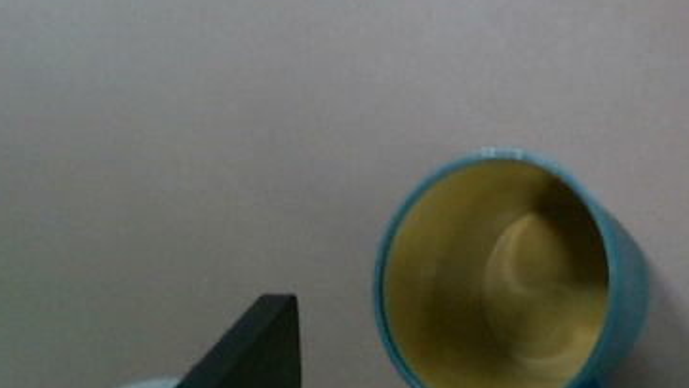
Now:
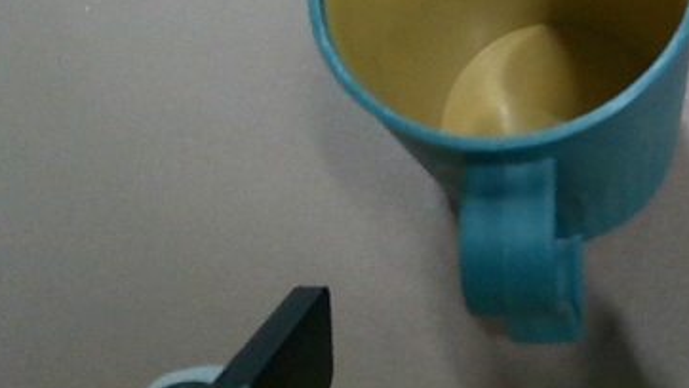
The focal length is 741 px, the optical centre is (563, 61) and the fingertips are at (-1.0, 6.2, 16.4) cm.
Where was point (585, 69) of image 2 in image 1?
[569, 234]
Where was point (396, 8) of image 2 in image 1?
[431, 285]
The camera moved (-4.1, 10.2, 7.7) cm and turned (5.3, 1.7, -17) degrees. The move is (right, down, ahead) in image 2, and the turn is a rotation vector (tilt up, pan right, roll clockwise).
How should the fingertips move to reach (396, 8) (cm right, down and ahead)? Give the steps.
Match in image 1: (431, 285)
Lens distortion: small
With the camera's turn undone = (431, 285) rotated by (-5.3, -1.7, 17) degrees = (332, 309)
Disparity in y = 309 − 8 = 301 px
Pixels from centre = 309 − 61 = 248 px
Depth = (focal length × move down − pixels from centre × move ahead) / disparity = (741 × 10.2 − 248 × 7.7) / 301 = (7558.2 − 1909.6) / 301 = 5648.6 / 301 = 18.8 cm
Right of the camera = (x − centre x) × depth / focal length = (396 − 563) × 18.8 / 741 = -4.2 cm
Down from the camera = (y − centre y) × depth / focal length = (8 − 61) × 18.8 / 741 = -1.3 cm
From the fingertips = (right, down, depth) − fingertips = (-4.2, -1.3, 18.8) − (-1.0, 6.2, 16.4) = (-3.2, -7.5, 2.4) cm
Between the fingers? no
